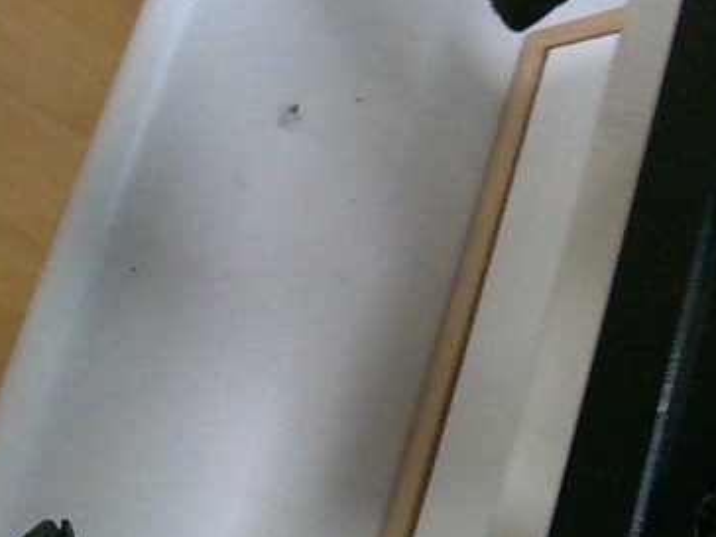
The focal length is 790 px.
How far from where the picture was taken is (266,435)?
273 mm

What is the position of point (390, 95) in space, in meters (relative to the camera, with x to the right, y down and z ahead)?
(0.012, -0.068, 0.320)

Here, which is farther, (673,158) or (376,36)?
(376,36)

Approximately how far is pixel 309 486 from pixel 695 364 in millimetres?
200

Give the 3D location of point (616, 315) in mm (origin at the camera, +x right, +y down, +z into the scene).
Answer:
(37, 7, 117)

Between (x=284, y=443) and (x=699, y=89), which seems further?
(x=284, y=443)

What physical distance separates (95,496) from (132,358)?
0.143ft

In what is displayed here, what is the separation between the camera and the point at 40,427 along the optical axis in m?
0.216

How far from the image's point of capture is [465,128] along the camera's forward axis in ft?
1.160

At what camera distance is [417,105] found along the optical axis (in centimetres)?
33.1

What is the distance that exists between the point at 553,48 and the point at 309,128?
138 millimetres

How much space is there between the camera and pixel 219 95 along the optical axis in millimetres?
263

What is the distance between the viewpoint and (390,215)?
32.0 centimetres

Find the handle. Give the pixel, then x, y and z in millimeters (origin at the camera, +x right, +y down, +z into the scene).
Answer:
(679, 382), at (43, 16, 108)

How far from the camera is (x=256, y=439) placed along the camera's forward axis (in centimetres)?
27.0

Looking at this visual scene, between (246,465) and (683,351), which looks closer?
(683,351)

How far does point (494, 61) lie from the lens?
367mm

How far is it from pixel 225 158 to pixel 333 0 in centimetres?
7.9
